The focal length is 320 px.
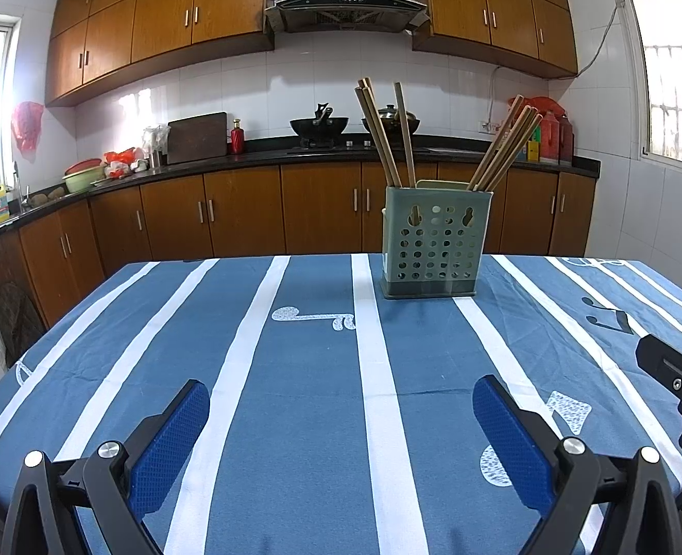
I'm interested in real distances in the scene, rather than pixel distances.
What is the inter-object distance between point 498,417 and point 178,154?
7.096 ft

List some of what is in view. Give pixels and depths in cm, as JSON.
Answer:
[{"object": "table", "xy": [291, 419], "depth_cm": 22.8}]

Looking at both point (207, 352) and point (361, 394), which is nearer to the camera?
point (361, 394)

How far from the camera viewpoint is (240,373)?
0.277m

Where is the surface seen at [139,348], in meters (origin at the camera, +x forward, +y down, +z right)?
(0.303, 0.078, -0.230)

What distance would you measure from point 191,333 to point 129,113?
2.235m

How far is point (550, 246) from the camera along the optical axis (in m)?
1.653

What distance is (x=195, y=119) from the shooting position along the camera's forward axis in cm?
170.2

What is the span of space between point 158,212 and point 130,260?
14.01 inches

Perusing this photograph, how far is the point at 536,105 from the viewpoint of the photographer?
1642mm

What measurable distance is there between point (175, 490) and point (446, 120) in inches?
88.07

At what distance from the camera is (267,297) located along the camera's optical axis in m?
0.414

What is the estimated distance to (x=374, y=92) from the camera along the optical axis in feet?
5.819

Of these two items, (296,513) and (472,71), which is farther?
(472,71)

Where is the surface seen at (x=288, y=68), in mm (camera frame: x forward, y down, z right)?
(1673, -1317, -327)

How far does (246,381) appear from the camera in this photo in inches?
10.49

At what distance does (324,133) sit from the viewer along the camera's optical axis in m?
1.537

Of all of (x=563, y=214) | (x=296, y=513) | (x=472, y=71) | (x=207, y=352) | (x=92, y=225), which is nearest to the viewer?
(x=296, y=513)
